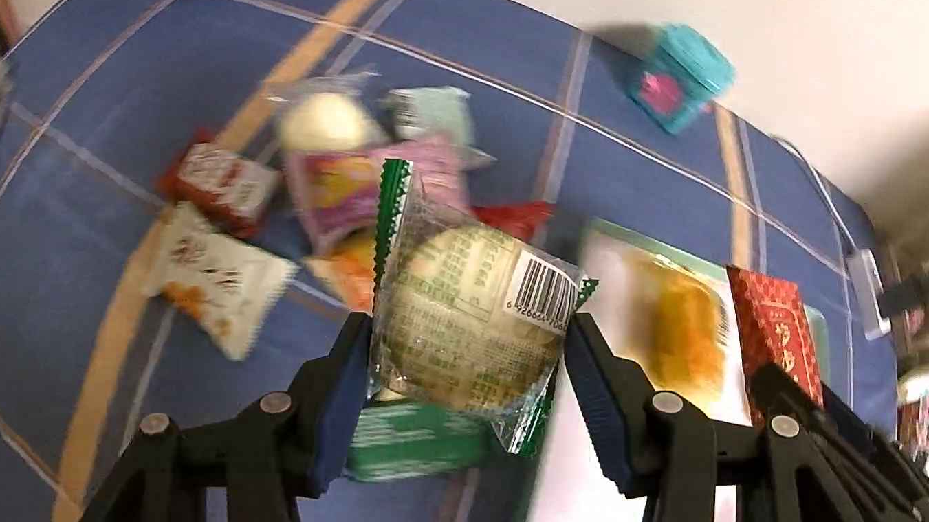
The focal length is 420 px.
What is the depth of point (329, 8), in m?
0.360
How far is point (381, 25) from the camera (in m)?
0.362
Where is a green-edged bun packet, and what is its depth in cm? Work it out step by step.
Location: (469, 327)
Edges: (411, 397), (496, 230)
Size in pixels = sqrt((496 - 411)**2 + (397 - 230)**2) = 187 px
Real size ~ 5.0 cm
Depth = focal length * real size / size in pixels = 420 * 5.0 / 187 = 11.2 cm
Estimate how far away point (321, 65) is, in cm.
32.2
